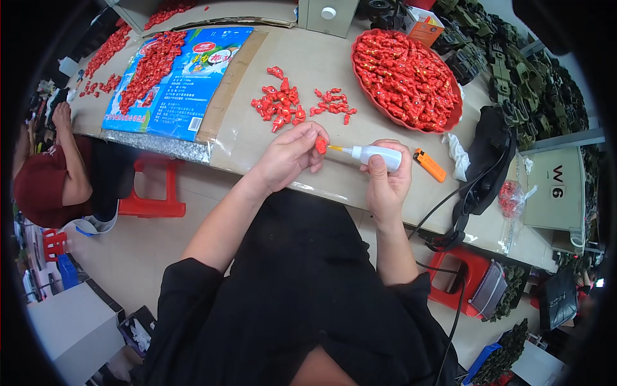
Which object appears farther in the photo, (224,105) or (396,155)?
(224,105)

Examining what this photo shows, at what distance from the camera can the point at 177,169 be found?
94.2cm

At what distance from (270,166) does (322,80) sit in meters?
0.20

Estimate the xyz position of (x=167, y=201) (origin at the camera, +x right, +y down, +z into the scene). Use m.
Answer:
(-0.822, -0.043, 0.899)

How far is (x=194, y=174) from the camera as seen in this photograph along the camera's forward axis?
100.4 centimetres

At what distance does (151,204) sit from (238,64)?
3.572ft

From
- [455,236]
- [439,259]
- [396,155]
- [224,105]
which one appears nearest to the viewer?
[396,155]

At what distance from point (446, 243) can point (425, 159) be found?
0.19 m

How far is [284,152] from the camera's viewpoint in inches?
9.37

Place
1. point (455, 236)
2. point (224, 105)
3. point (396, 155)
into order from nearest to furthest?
point (396, 155), point (224, 105), point (455, 236)

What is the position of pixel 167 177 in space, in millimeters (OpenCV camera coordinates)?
(-808, -178, 876)

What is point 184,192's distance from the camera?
1.02 metres

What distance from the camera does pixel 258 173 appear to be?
25.0cm

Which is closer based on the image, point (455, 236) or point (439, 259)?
point (455, 236)

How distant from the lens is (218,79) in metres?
0.28

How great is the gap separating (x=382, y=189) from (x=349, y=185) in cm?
9.3

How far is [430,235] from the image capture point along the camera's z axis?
0.39 m

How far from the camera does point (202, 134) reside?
0.963 feet

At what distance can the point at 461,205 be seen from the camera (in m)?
0.31

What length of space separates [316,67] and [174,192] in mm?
1022

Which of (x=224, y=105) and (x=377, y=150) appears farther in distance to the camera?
(x=224, y=105)

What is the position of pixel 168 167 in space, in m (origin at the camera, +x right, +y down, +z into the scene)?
(-0.810, -0.237, 0.872)

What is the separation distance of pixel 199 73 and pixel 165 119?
0.376 feet
